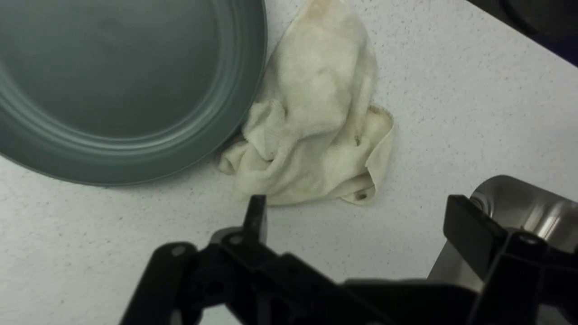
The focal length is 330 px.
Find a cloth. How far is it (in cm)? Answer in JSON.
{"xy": [316, 122], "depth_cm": 30.3}
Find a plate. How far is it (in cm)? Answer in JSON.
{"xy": [113, 67], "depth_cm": 28.4}
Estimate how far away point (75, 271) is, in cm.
33.3
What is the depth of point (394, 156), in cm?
38.4
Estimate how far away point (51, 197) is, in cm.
30.6
